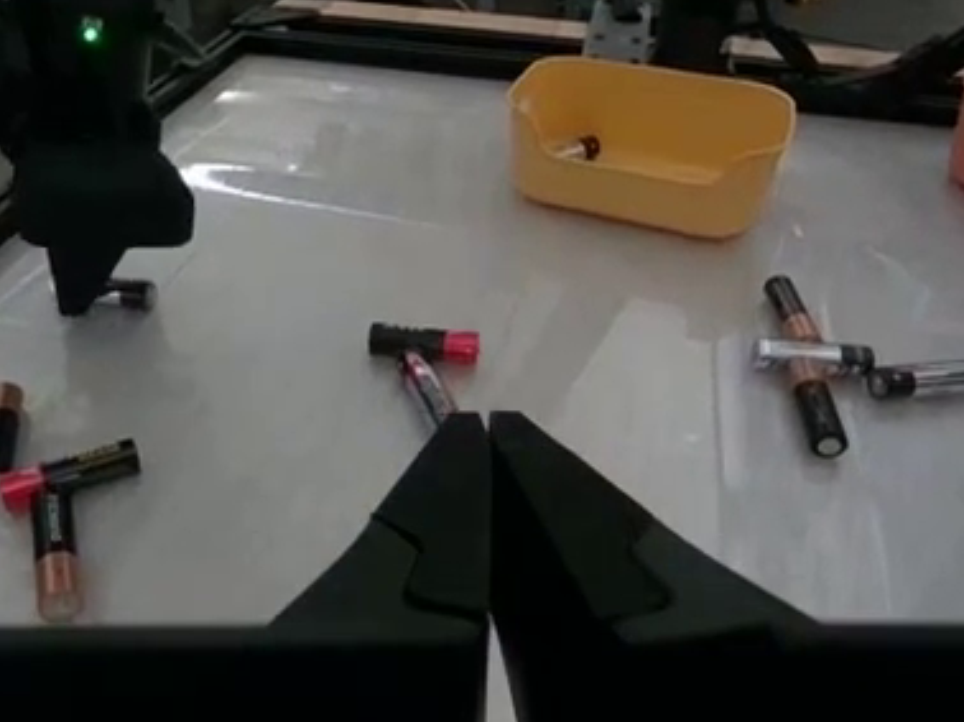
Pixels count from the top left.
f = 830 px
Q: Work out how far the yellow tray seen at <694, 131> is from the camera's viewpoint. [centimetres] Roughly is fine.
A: Estimated at 51 cm.
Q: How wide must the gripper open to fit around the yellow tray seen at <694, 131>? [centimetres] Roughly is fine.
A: It measures about 14 cm.
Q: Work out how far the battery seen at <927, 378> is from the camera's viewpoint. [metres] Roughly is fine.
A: 0.35 m, roughly.
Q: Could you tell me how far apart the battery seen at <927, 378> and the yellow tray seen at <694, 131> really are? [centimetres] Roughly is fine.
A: About 21 cm apart.
